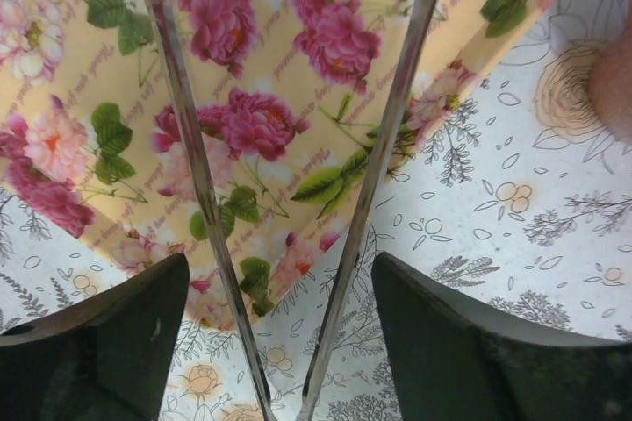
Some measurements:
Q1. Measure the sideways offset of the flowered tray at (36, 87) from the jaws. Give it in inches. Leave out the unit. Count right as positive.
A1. -4.3

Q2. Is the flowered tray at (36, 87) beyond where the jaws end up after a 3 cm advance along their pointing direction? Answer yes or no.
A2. Yes

